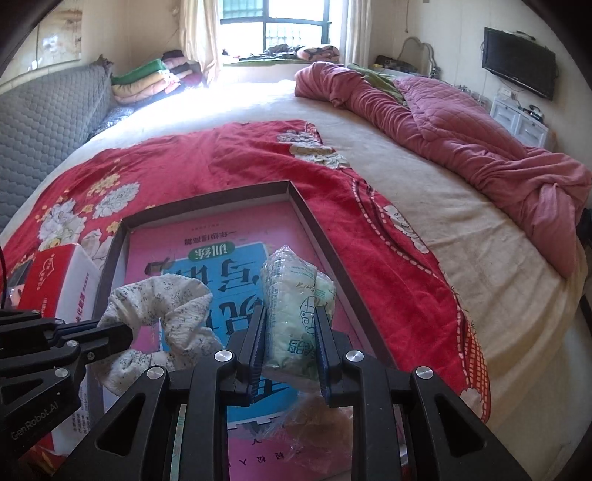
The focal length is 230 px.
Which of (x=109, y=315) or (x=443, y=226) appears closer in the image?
(x=109, y=315)

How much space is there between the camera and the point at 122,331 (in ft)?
0.351

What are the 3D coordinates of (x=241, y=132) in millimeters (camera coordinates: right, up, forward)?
(-120, 290, 486)

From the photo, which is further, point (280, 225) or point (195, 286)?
point (280, 225)

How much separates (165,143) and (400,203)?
559mm

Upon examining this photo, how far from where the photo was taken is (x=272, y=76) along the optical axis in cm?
212.6

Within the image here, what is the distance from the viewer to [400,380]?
0.067 m

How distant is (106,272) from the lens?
0.178m

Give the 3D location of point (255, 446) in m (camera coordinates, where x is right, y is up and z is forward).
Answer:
(-0.025, -0.133, 0.114)

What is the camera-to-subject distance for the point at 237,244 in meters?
0.239

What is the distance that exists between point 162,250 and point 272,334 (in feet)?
0.631

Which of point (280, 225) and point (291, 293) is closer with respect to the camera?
point (291, 293)

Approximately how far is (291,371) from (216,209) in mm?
224

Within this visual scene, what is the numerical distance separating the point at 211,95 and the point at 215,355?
1430 millimetres

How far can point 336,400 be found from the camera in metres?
0.066

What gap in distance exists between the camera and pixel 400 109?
1.744ft

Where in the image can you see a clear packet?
(292, 296)

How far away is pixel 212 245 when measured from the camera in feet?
0.781
